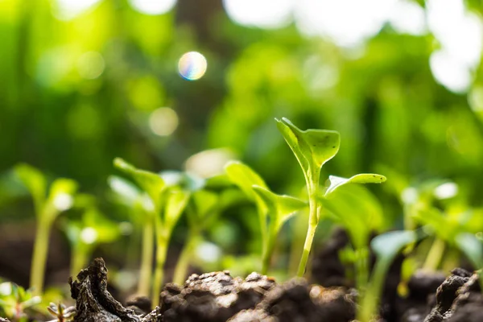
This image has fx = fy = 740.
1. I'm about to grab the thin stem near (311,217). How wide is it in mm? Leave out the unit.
3
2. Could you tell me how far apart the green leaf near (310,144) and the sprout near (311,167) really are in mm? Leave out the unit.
10
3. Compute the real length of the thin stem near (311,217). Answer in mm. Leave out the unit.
33
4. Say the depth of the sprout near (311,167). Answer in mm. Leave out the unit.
221
